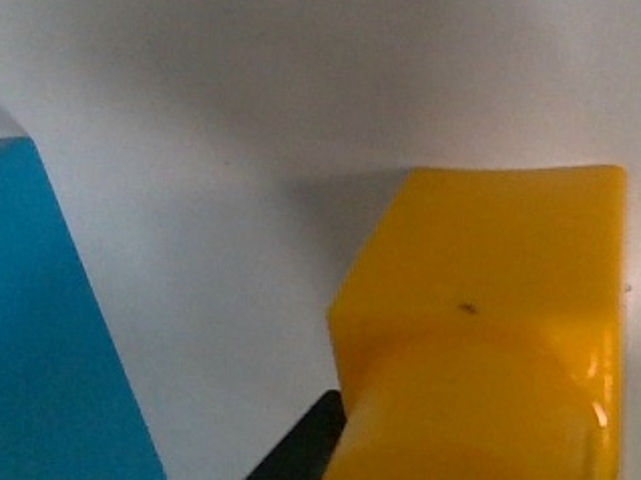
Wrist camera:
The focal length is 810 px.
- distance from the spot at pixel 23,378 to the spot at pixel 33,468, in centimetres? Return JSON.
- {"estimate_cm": 1.6}
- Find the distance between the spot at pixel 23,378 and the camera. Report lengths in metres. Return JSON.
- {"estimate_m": 0.144}
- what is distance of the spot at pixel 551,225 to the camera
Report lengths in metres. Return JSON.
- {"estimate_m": 0.093}
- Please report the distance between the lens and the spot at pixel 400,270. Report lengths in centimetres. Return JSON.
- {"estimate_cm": 9.1}
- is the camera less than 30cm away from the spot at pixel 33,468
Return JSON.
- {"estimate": true}
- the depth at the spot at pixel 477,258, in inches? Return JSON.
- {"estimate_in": 3.5}
